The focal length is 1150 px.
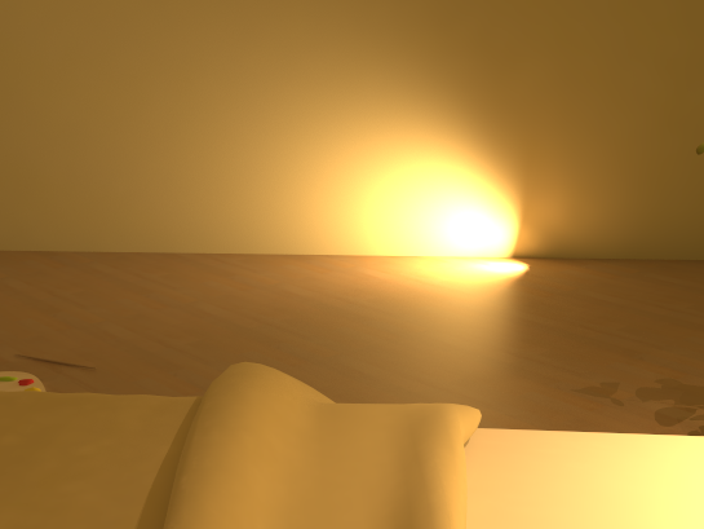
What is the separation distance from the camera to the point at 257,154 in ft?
15.8

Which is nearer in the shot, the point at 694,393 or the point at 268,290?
the point at 694,393

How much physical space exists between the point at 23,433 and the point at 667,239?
344 cm

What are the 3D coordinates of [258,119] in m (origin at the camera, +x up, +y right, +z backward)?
(0.61, -0.39, -4.78)

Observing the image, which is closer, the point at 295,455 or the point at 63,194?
the point at 295,455

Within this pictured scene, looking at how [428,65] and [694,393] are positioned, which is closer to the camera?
[694,393]

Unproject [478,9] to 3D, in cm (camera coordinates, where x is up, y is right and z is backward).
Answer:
(102, 51, -461)

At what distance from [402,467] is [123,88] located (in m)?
3.36

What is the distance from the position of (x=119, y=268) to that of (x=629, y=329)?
2036mm

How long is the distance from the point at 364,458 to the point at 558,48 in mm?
3144

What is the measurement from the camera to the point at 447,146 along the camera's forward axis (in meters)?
4.76

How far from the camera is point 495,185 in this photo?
4785 mm

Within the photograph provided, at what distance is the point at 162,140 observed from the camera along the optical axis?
4.83 meters

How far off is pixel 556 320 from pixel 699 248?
1100 mm

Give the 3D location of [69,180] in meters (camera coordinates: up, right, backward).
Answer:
(0.36, -1.23, -4.90)

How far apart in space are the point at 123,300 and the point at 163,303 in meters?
0.16

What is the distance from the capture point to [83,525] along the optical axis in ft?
5.22

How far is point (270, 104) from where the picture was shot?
4.76 meters

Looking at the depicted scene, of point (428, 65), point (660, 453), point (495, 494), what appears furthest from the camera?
point (428, 65)

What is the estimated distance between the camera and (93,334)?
3.82m

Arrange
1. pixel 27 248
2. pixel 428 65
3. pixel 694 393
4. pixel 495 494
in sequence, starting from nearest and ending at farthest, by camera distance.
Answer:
pixel 495 494
pixel 694 393
pixel 428 65
pixel 27 248

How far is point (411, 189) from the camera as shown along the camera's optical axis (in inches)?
189

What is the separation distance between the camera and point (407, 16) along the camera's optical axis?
4.64 metres
